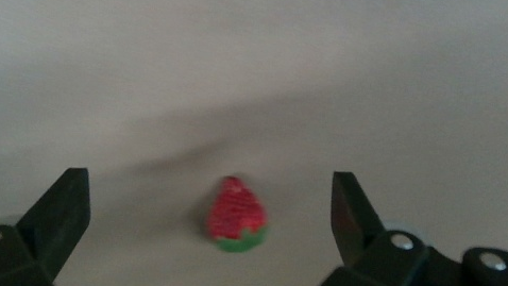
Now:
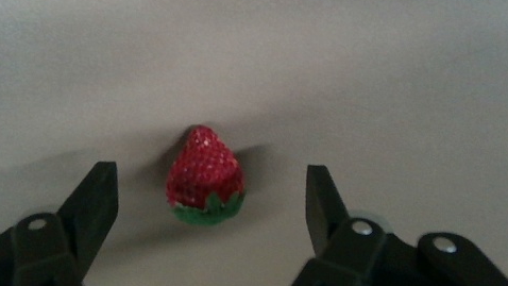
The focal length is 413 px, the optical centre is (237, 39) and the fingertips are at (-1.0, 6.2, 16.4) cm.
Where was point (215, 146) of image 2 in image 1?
[244, 192]
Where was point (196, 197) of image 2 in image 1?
[232, 232]
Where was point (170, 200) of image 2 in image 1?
[211, 234]
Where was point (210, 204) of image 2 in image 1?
[244, 235]
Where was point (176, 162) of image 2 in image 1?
[214, 205]
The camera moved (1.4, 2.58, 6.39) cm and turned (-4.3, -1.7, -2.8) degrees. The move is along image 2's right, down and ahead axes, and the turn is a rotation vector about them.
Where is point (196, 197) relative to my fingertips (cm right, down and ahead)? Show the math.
Same point in image 1: (232, 232)
Lens distortion: small
With the camera's turn undone = (232, 232) rotated by (4.3, 1.7, 2.8) degrees = (236, 195)
Parallax in x = 236 - 196 = 40 px
Pixels from centre = 236 - 237 = -1 px
Depth = (focal length * move right - pixels from centre * move ahead) / parallax = (413 * 1.4 - (-1) * 6.39) / 40 = (578.2 - (-6.39)) / 40 = 584.59 / 40 = 14.6 cm
Right of the camera = (x - centre x) * depth / focal length = (196 - 237) * 14.6 / 413 = -1.4 cm
Down from the camera = (y - centre y) * depth / focal length = (197 - 39) * 14.6 / 413 = 5.6 cm
From the fingertips = (right, down, depth) - fingertips = (-1.4, 5.6, 14.6) - (-1.0, 6.2, 16.4) = (-0.4, -0.6, -1.8) cm
Between the fingers? yes
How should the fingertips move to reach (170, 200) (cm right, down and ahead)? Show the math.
Same point in image 1: (211, 234)
Lens distortion: small
With the camera's turn undone = (211, 234) rotated by (4.3, 1.7, 2.8) degrees = (215, 196)
Parallax in x = 215 - 170 = 45 px
Pixels from centre = 215 - 237 = -22 px
Depth = (focal length * move right - pixels from centre * move ahead) / parallax = (413 * 1.4 - (-22) * 6.39) / 45 = (578.2 - (-140.58)) / 45 = 718.78 / 45 = 16.0 cm
Right of the camera = (x - centre x) * depth / focal length = (170 - 237) * 16.0 / 413 = -2.6 cm
Down from the camera = (y - centre y) * depth / focal length = (200 - 39) * 16.0 / 413 = 6.2 cm
From the fingertips = (right, down, depth) - fingertips = (-2.6, 6.2, 16.0) - (-1.0, 6.2, 16.4) = (-1.6, 0.0, -0.4) cm
Between the fingers? yes
